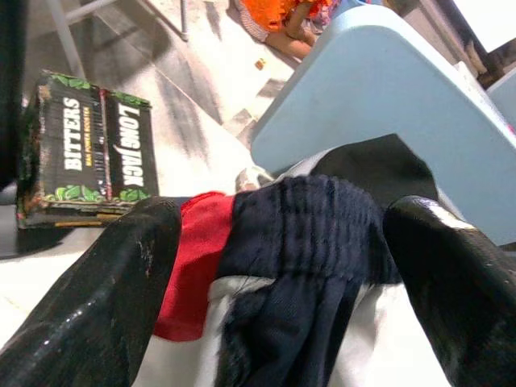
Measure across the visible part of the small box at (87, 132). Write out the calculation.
True span ≈ 26.5 cm
Opposite edges: (87, 82), (87, 225)
Apparent span = 225 − 82 = 143 px
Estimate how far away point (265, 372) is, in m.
0.086
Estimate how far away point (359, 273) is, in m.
0.101
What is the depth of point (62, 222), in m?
0.584
